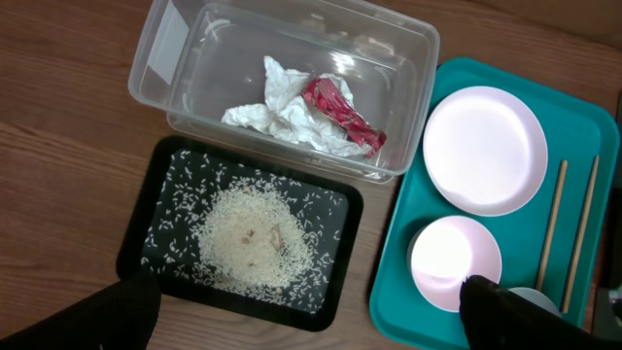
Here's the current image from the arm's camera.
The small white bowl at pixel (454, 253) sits 446 mm from the camera.
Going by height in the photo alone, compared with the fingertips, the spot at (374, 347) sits lower.
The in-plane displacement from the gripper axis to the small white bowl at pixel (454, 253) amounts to 202 mm to the right and 222 mm down.
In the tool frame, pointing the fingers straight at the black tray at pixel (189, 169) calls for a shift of 165 mm to the left and 106 mm down.
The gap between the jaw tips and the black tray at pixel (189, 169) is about 368 mm.
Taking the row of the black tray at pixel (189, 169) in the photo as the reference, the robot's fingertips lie below it.
